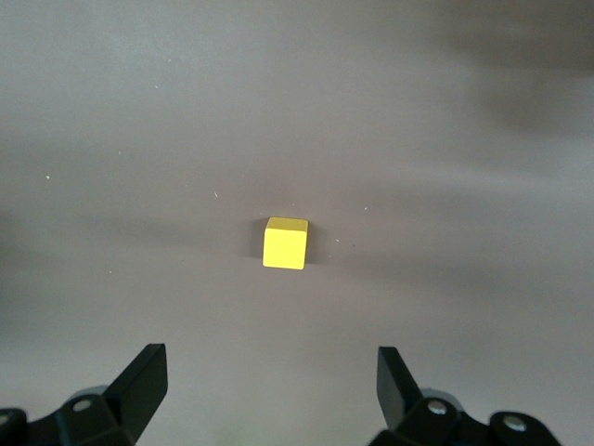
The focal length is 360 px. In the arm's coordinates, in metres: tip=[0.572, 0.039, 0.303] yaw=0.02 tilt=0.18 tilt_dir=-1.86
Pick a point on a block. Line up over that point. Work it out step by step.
Block: at (285, 243)
Going straight down, the gripper lands at: (301, 203)
Gap right in the picture ≈ -0.018 m
Gap up in the picture ≈ -0.038 m
Picture right, in the arm's axes = (cos(yaw), sin(yaw)) = (cos(0.02), sin(0.02)) = (1.000, 0.020)
Picture up, in the arm's axes = (-sin(yaw), cos(yaw)) = (-0.020, 1.000)
Move = gap right * picture right + gap up * picture up = -0.018 * (1.000, 0.020) + (-0.038) * (-0.020, 1.000) = (-0.017, -0.038) m
Target = tip + move = (0.572, 0.039) + (-0.017, -0.038) = (0.555, 0.001) m
Distance to move = sqrt((-0.017)^2 + (-0.038)^2) = 0.042 m
Already lined up (within 0.02 m)? 0.042 >= 0.02, so no
